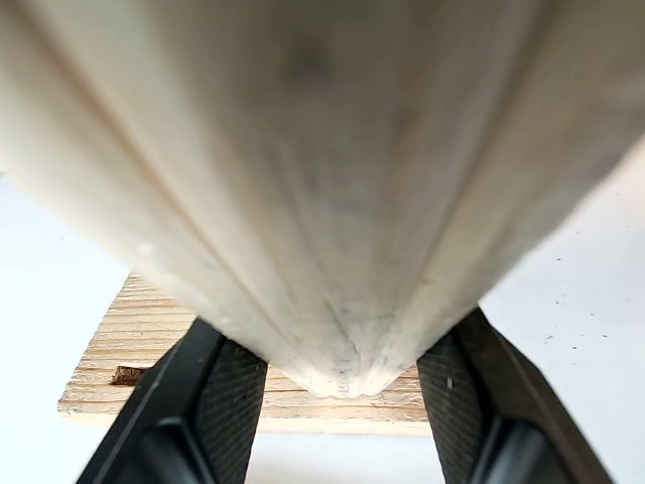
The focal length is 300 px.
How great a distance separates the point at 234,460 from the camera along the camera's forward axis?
0.223 ft

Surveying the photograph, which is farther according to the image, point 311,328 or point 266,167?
point 311,328

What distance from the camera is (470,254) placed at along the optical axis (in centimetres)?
5.2

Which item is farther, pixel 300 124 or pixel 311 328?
pixel 311 328

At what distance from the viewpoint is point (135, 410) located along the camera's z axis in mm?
57

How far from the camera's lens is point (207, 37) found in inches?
1.20

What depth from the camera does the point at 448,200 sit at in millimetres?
44

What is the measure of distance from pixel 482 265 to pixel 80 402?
181 millimetres

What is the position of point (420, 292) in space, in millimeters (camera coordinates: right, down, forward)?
(17, 6, 57)

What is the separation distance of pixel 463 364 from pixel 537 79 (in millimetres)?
48

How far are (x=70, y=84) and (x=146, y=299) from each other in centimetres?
16.5

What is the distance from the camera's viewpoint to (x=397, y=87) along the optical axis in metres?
0.03

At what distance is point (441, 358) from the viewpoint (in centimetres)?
6.8

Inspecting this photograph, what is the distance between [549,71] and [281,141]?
3.2cm

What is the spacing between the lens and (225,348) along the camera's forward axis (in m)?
0.06

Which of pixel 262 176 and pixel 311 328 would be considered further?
pixel 311 328

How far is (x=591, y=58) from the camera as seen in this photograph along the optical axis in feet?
0.11

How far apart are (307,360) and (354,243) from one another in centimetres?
3.8

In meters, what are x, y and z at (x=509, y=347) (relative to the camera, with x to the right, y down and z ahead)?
(0.037, 0.018, 0.063)

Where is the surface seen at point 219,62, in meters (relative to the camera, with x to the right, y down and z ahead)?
(-0.012, -0.021, 0.032)

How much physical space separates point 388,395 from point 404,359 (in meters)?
0.04
